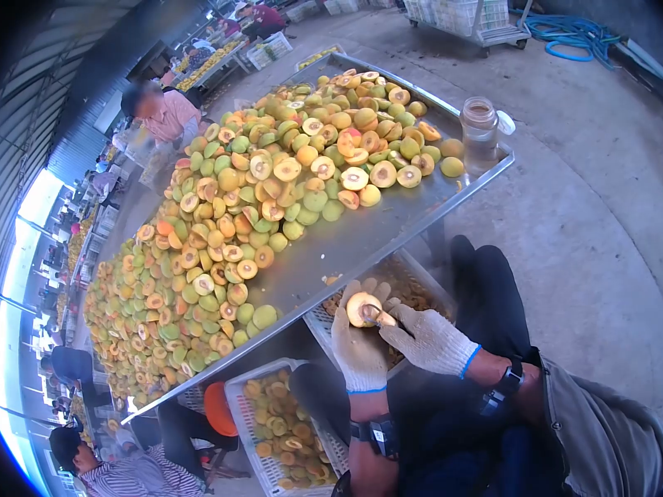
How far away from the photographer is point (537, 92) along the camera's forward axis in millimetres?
962

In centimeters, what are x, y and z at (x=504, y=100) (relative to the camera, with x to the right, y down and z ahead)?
(99.1, -89.0, 105.9)

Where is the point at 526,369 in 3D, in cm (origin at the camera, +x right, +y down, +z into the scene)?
(27.9, 17.4, 25.6)

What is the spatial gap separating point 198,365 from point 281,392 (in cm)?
30.0

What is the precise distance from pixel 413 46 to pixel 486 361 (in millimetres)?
2303

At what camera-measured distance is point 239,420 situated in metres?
0.76

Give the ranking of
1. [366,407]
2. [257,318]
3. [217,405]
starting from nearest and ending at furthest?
1. [366,407]
2. [257,318]
3. [217,405]

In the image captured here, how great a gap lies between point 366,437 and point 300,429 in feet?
1.76

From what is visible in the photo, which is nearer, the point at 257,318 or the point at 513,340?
the point at 513,340

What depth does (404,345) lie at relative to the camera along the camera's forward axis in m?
0.33

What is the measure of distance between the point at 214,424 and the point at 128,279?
0.76 m

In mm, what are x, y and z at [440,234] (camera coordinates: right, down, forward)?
(389, -51, 858)

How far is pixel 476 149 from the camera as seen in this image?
1.531 feet

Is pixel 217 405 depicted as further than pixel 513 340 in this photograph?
Yes

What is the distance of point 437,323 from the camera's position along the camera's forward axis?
0.32m

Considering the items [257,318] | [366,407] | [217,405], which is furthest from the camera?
[217,405]

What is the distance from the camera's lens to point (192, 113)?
1295 mm

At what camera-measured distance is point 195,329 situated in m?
0.69

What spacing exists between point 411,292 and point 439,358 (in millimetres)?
569

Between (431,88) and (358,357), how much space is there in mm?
1662

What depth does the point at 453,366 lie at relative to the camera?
28.6 cm

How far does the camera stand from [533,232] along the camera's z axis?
0.81 metres
